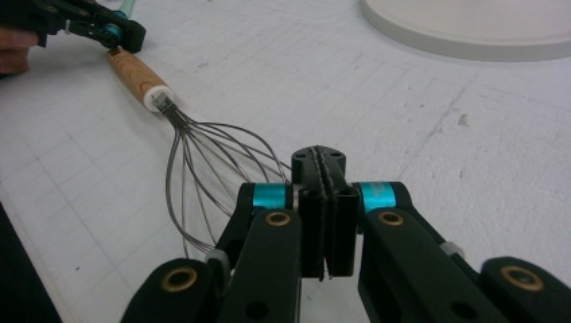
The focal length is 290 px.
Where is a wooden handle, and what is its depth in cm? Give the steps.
Location: (146, 84)
Endpoints: (128, 87), (148, 67)
Span in pixels = √((148 - 128)² + (87 - 67)²) = 28 px
Real span ≈ 2.1 cm
Depth = focal length × real span / span in pixels = 290 × 2.1 / 28 = 21.8 cm
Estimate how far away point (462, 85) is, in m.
0.19
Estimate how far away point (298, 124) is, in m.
0.19
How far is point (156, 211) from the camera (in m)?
0.16
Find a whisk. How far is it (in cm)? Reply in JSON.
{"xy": [221, 158], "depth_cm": 17.6}
